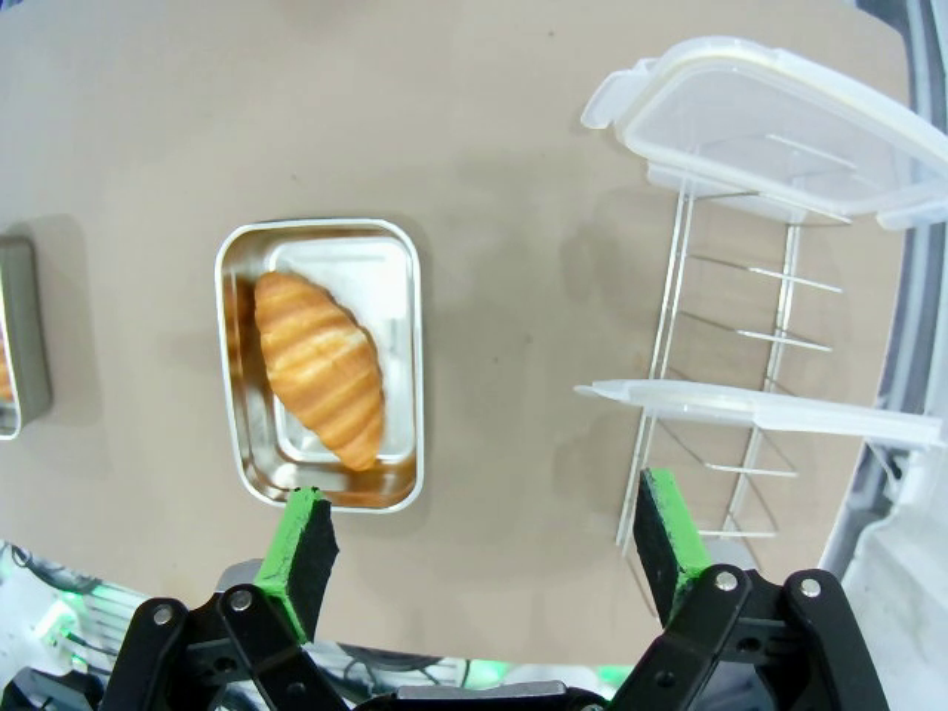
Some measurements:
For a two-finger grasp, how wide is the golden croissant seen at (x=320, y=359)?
6.9 centimeters

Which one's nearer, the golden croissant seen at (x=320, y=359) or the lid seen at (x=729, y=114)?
The lid

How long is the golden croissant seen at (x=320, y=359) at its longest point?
12.6 centimeters

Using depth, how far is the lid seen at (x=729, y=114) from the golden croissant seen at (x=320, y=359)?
26.9 centimeters

